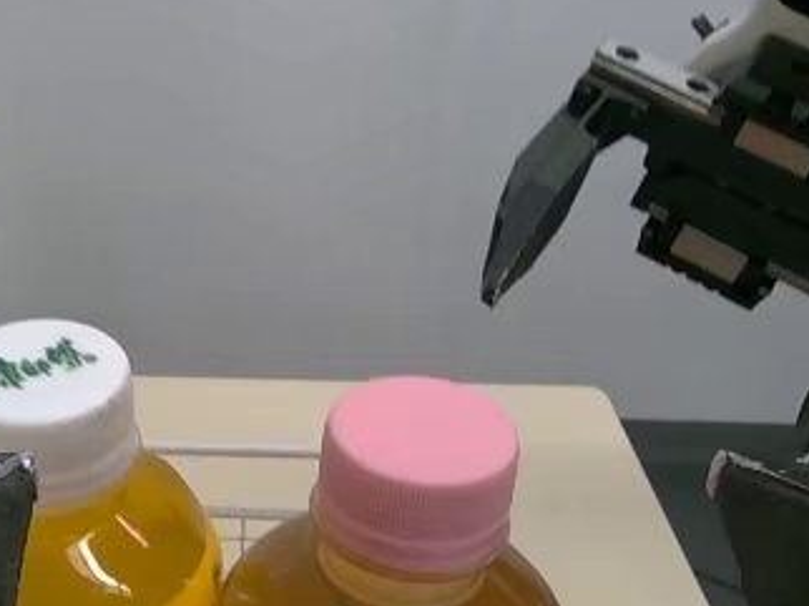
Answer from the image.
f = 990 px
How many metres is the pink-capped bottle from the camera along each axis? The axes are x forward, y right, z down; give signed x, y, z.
(0.157, 0.017, 0.031)
